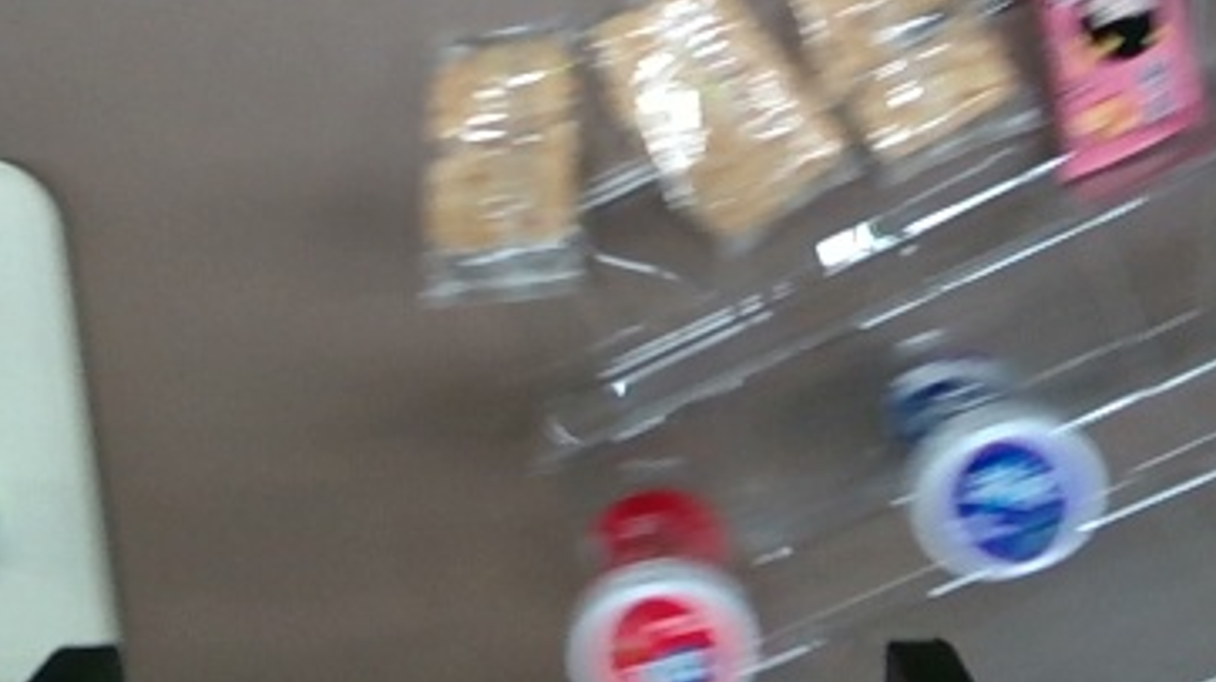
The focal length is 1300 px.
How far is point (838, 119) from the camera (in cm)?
53.2
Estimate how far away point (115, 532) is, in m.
0.614
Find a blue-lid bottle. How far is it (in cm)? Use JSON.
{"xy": [1002, 492], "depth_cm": 41.9}
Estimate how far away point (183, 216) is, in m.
0.588
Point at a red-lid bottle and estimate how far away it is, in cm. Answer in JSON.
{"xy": [663, 633], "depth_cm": 43.0}
